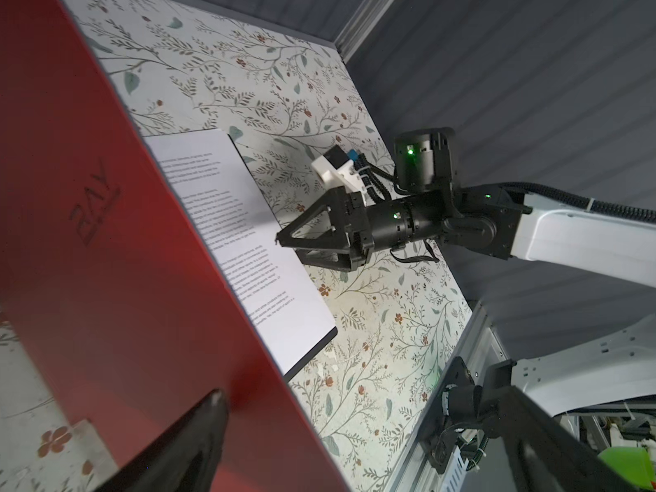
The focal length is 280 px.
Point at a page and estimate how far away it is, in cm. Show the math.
Pixel: (202, 165)
Edges: (183, 133), (311, 348)
Apparent size = √((311 - 183)² + (348 - 133)²) = 250 px
Real size ≈ 30.3 cm
Distance = focal length · real size / apparent size = 280 · 30.3 / 250 = 33.9 cm
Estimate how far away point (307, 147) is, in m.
0.495
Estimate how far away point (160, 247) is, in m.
0.090
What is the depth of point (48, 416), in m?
0.202
